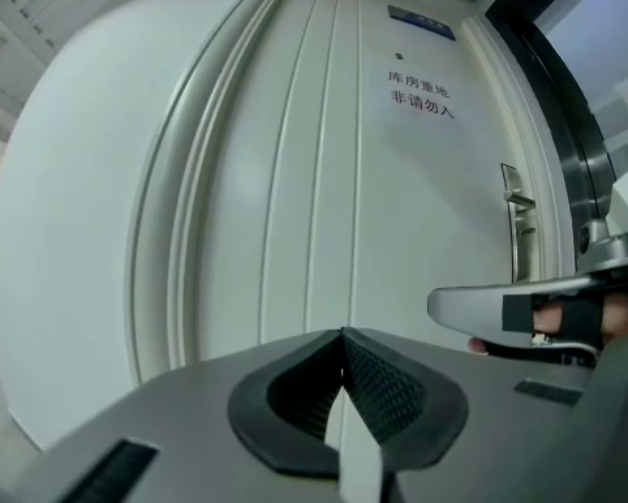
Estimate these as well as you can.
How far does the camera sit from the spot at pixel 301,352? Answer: approx. 8.4 centimetres
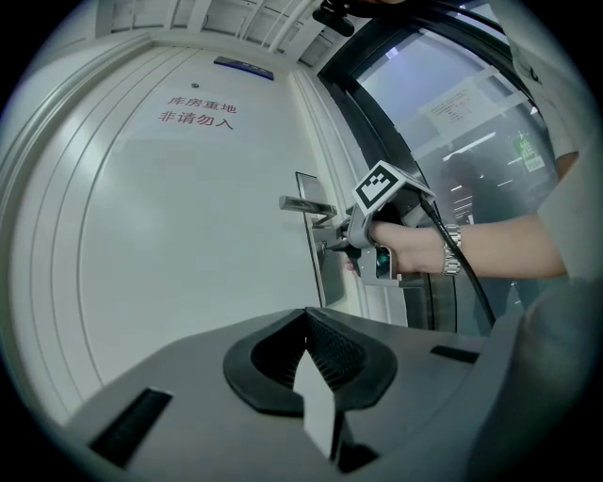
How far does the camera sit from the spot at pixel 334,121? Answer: approx. 45.4 centimetres
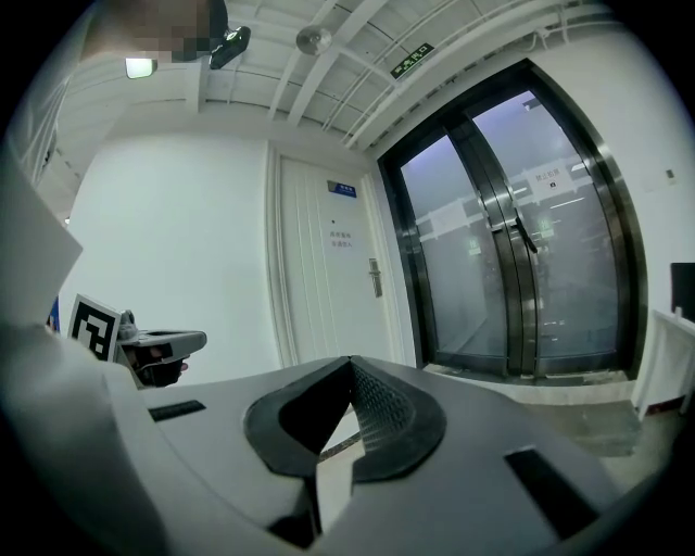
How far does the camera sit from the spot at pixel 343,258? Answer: approx. 123.4 centimetres
